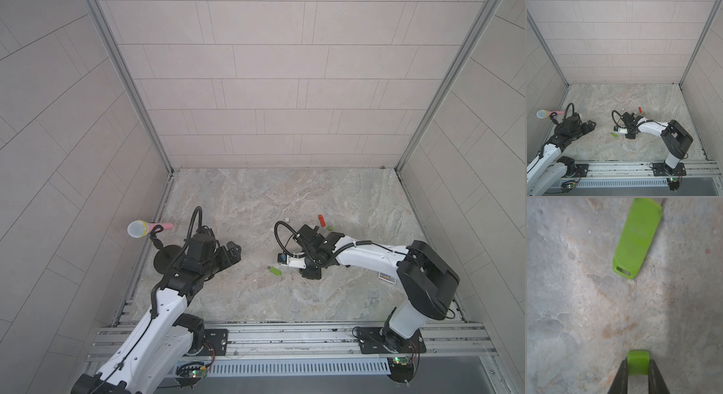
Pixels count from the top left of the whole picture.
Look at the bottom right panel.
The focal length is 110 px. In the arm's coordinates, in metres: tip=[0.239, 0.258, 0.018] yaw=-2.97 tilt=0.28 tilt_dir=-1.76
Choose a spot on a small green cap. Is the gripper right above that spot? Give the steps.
Small green cap: pixel (638, 358)
Where the gripper would land: (638, 364)
Error right in the image ≈ 0.000 m
Error up in the image ≈ 0.010 m
Image right, in the arm's axes = (cos(yaw), sin(yaw)) = (cos(-2.97), sin(-2.97)) = (-0.985, -0.171)
Image up, in the arm's axes = (-sin(yaw), cos(yaw)) = (0.171, -0.985)
Move = error right * image right + error up * image up = 0.000 * (-0.985, -0.171) + 0.010 * (0.171, -0.985) = (0.002, -0.010) m
Target = tip + move = (0.239, 0.258) + (0.002, -0.010) = (0.241, 0.248) m
Length of the move = sqrt(0.002^2 + (-0.010)^2) = 0.010 m
Lined up (within 0.02 m)? 0.010 < 0.02, so yes
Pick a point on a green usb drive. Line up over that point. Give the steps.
Green usb drive: pixel (637, 236)
Where the gripper would land: (638, 364)
Error right in the image ≈ -0.001 m
Error up in the image ≈ 0.093 m
Image right, in the arm's axes = (cos(yaw), sin(yaw)) = (cos(-2.97), sin(-2.97)) = (-0.985, -0.171)
Image up, in the arm's axes = (-sin(yaw), cos(yaw)) = (0.171, -0.985)
Move = error right * image right + error up * image up = -0.001 * (-0.985, -0.171) + 0.093 * (0.171, -0.985) = (0.017, -0.091) m
Target = tip + move = (0.239, 0.258) + (0.017, -0.091) = (0.256, 0.167) m
Length of the move = sqrt(0.017^2 + (-0.091)^2) = 0.093 m
Lined up before the move (within 0.02 m)? 0.093 >= 0.02, so no
